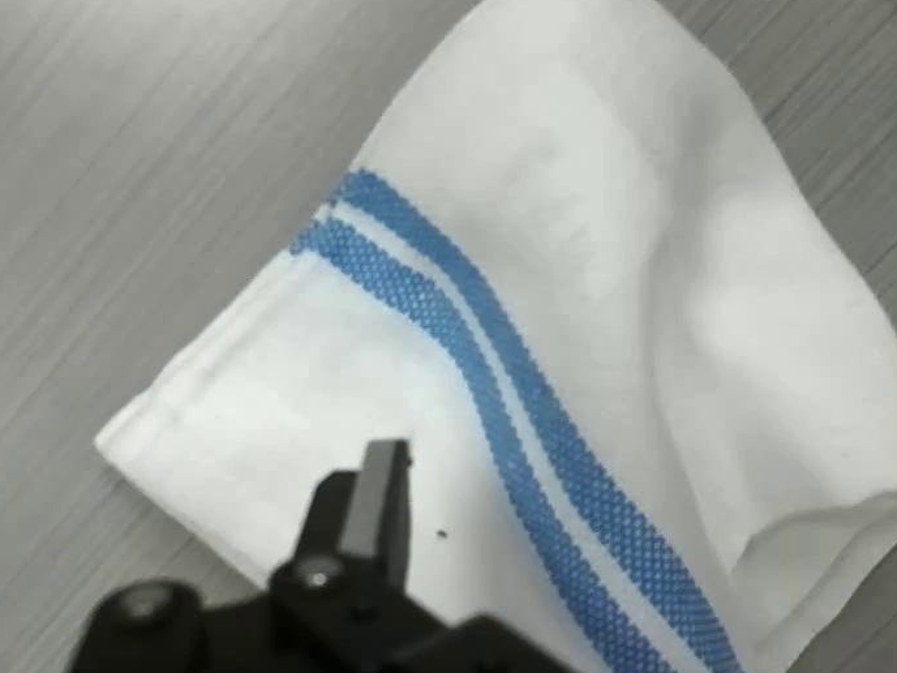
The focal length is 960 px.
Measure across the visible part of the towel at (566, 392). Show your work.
Real span ~ 15.9 cm
Opposite edges: (335, 191), (828, 621)
Span in pixels = sqrt((828 - 335)**2 + (621 - 191)**2) = 654 px
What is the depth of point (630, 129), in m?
0.17
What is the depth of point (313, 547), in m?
0.12
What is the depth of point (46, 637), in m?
0.25
